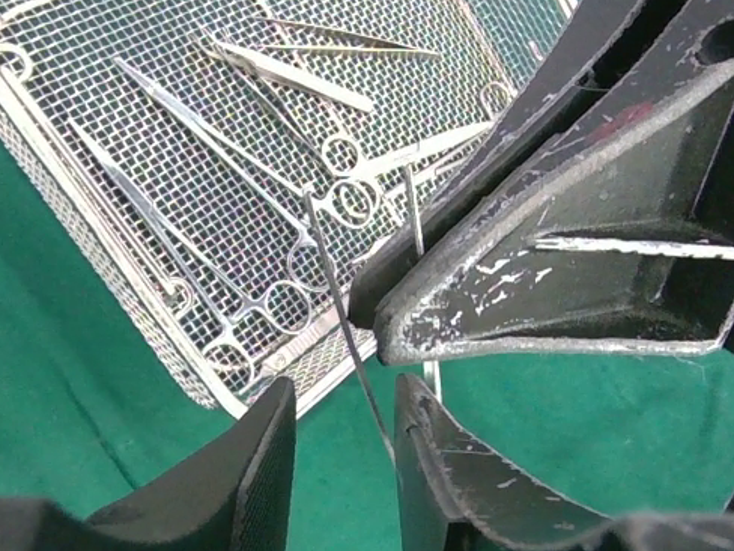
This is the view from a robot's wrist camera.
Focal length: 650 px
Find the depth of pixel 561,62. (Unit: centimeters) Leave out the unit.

13.6

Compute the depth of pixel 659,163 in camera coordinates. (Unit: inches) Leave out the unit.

5.2

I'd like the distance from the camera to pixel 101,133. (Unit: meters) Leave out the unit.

0.327

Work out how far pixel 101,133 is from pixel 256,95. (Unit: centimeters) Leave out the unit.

9.1

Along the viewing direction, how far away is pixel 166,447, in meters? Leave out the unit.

0.314

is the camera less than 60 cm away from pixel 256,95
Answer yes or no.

Yes.

